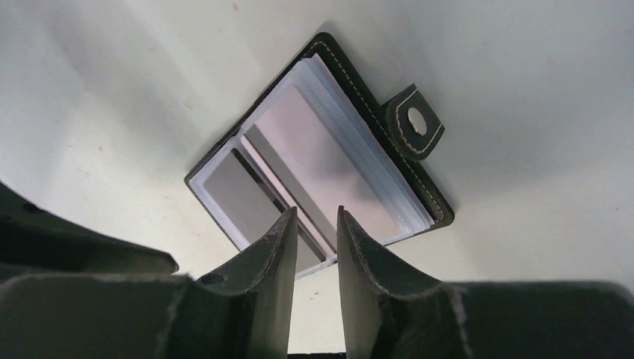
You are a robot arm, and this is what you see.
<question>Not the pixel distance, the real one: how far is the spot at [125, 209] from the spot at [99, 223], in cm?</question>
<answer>8.4 cm</answer>
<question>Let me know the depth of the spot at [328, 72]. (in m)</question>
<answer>0.145 m</answer>
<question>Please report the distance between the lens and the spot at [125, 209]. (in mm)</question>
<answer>322 mm</answer>
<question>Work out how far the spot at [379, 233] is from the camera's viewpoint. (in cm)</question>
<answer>16.4 cm</answer>
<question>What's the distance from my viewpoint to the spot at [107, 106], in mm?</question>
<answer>256 mm</answer>
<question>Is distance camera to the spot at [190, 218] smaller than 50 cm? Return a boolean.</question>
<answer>true</answer>
